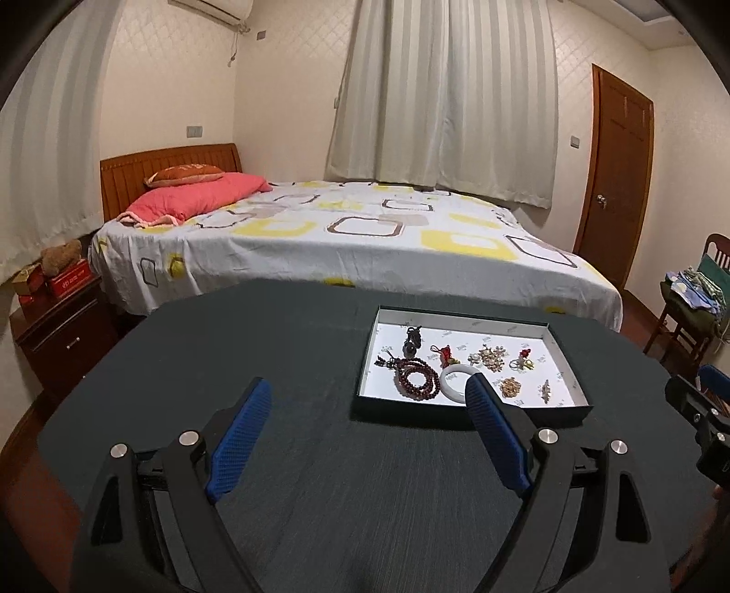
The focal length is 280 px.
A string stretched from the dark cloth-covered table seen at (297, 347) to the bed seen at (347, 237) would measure 15.4 inches.
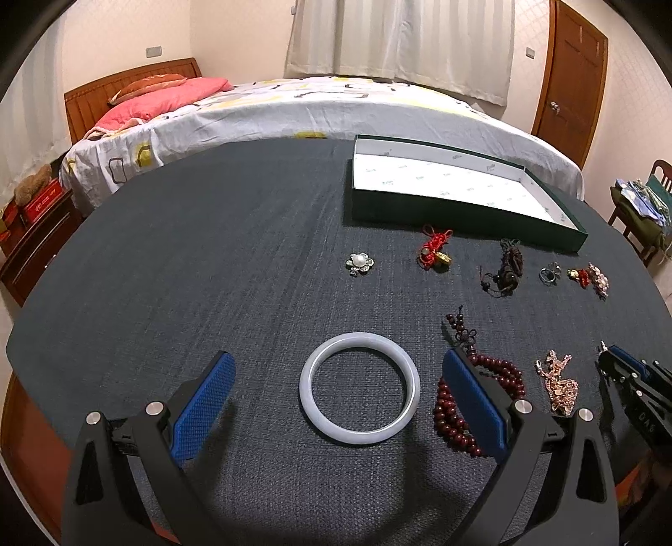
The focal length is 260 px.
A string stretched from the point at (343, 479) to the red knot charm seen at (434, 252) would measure 7.3 inches.
